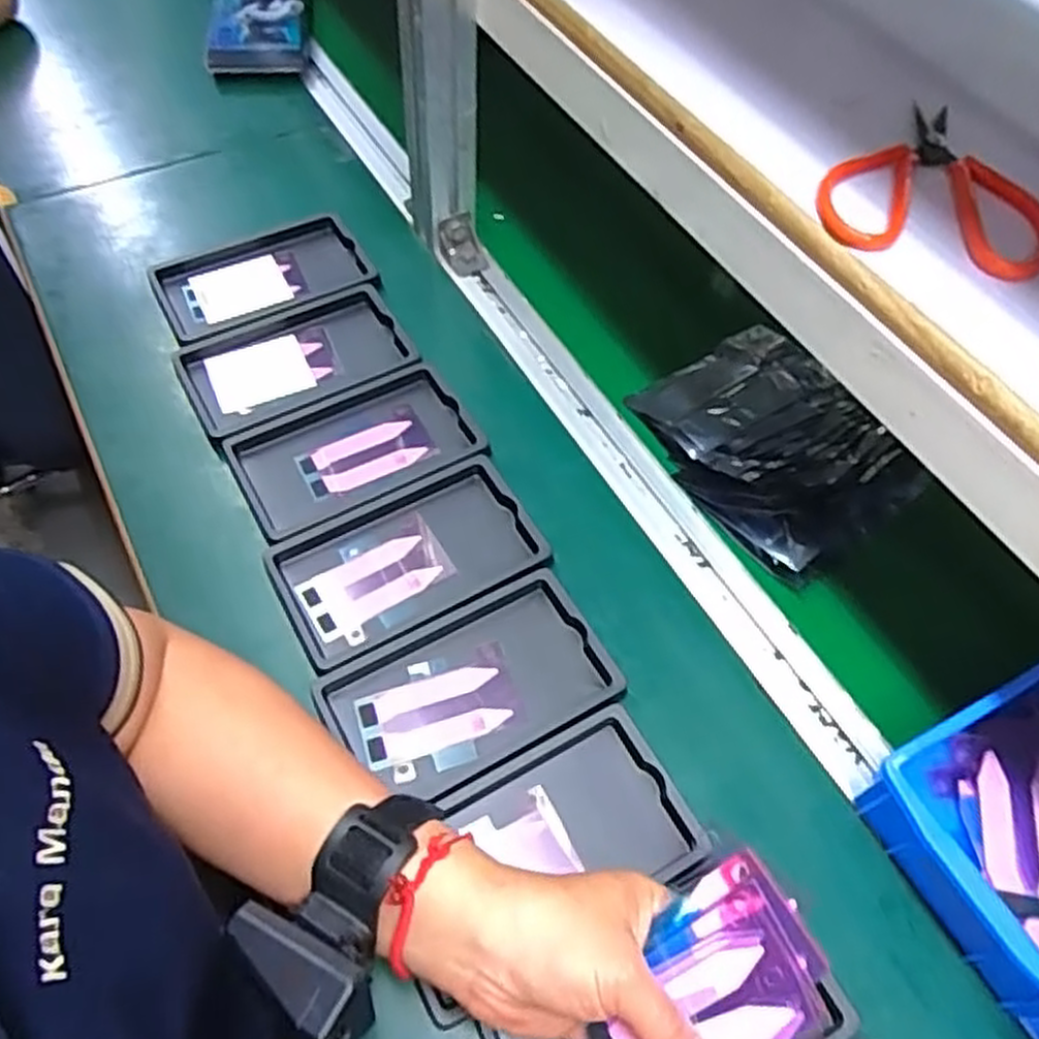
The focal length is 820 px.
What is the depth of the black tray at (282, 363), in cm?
61.5
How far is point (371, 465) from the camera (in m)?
0.562
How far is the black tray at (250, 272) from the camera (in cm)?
65.7
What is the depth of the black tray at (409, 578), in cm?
52.4
